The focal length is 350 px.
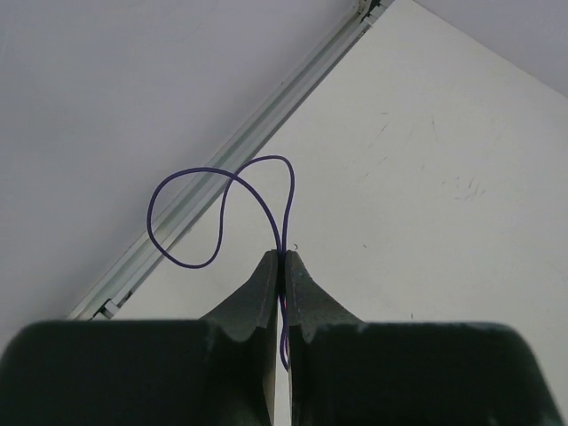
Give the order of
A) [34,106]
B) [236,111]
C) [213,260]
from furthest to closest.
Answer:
[236,111]
[213,260]
[34,106]

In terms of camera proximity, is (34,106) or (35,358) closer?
(35,358)

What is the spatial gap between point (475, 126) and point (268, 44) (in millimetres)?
338

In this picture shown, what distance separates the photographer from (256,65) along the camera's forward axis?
1.563 feet

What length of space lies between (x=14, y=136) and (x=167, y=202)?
246 mm

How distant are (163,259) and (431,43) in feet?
1.818

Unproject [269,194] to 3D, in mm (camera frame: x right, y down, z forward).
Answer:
(-5, -41, 485)

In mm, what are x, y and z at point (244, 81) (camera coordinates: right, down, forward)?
(-39, -201, 477)

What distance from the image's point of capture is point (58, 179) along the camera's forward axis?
31.6cm

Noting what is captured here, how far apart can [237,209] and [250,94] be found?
18.0cm

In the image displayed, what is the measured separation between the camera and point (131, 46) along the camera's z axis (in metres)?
0.286

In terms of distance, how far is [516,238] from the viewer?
1.533 ft

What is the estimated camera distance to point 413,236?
1.534ft

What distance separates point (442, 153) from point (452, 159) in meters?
0.017

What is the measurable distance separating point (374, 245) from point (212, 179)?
0.251 metres

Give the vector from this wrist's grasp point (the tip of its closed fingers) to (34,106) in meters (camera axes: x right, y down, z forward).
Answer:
(-0.172, -0.104, 0.102)

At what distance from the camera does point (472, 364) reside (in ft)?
0.093

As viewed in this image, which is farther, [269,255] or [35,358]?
[269,255]

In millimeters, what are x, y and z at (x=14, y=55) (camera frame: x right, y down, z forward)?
(-164, -109, 219)

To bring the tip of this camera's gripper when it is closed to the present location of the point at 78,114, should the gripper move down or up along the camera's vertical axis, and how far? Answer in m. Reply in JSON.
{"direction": "up", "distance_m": 0.109}

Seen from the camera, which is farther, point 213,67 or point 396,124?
point 396,124

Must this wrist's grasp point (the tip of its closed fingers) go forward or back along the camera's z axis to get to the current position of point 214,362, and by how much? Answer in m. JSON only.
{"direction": "back", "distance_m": 0.115}

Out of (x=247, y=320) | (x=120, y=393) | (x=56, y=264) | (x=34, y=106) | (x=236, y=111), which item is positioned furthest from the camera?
(x=236, y=111)

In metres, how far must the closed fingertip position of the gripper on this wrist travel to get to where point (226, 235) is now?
0.328

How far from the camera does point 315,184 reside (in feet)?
1.605

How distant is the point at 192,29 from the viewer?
330mm

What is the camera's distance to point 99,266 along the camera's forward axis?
47.8 cm
